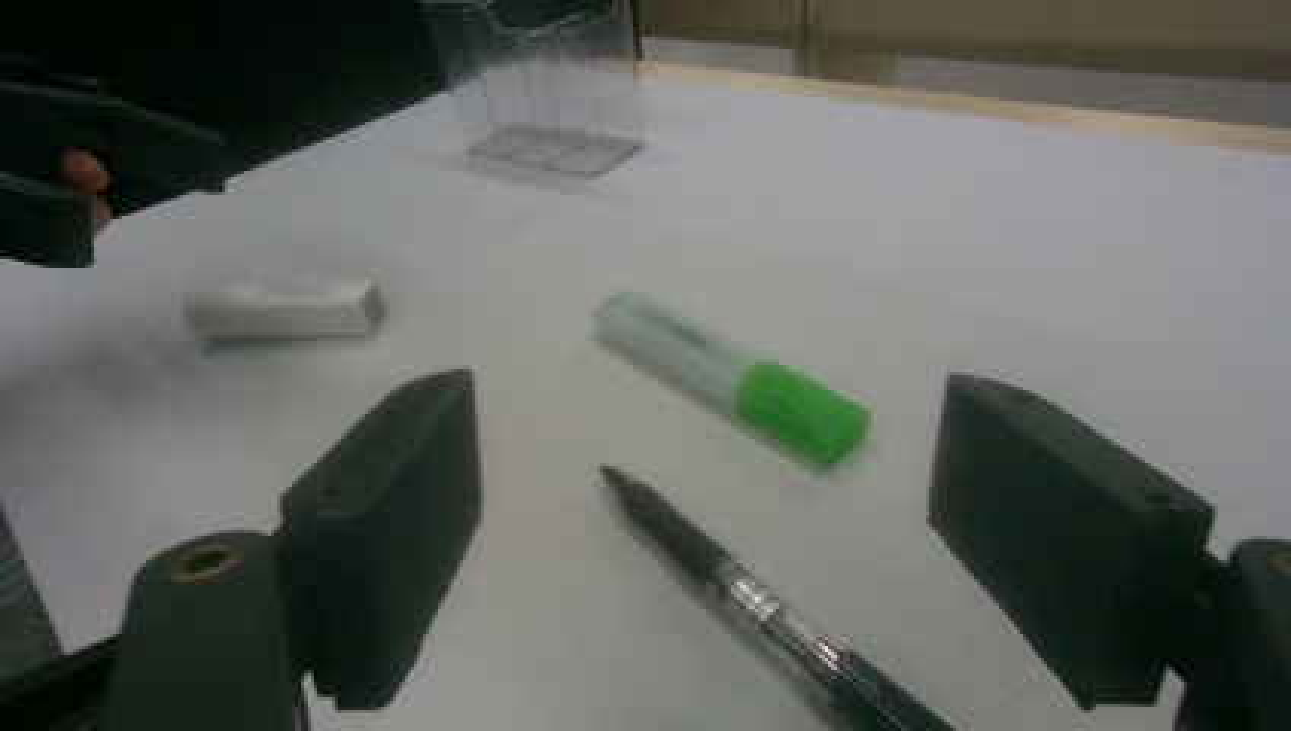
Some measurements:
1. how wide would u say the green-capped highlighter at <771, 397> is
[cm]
Approx. 2.3 centimetres
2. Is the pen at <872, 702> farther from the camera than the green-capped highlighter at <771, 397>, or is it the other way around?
The green-capped highlighter
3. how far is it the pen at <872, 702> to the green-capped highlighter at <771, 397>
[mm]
Approx. 100 millimetres
